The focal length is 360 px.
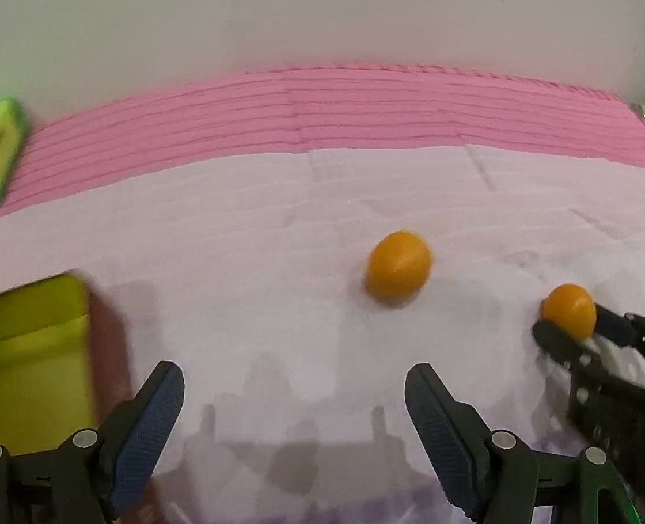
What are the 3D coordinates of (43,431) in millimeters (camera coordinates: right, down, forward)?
(-159, 98, 139)

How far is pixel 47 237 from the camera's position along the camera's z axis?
0.216m

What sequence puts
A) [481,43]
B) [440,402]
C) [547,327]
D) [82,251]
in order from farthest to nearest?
[481,43]
[82,251]
[547,327]
[440,402]

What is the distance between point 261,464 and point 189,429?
0.041m

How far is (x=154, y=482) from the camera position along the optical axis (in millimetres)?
138

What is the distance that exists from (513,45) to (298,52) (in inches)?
11.20

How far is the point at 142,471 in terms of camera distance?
0.226 feet

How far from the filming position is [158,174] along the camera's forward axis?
25.1cm

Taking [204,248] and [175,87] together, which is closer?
[204,248]

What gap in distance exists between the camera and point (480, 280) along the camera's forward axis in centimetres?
21.3

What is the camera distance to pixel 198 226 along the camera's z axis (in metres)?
0.224

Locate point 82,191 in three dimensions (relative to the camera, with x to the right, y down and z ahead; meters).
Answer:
(-0.199, -0.061, 0.242)

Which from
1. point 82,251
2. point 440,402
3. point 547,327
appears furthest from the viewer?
point 82,251

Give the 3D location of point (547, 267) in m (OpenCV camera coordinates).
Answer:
(0.166, 0.003, 0.222)

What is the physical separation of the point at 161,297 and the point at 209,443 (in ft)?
0.299

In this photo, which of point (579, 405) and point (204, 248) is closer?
point (579, 405)

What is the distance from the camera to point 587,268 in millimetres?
225

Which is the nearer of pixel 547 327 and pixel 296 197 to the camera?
pixel 547 327

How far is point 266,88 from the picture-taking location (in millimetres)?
318

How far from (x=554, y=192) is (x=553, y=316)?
0.145m

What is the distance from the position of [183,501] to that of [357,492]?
0.280 ft

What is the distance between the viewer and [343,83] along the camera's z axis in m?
0.330

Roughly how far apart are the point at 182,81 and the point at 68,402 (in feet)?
1.070
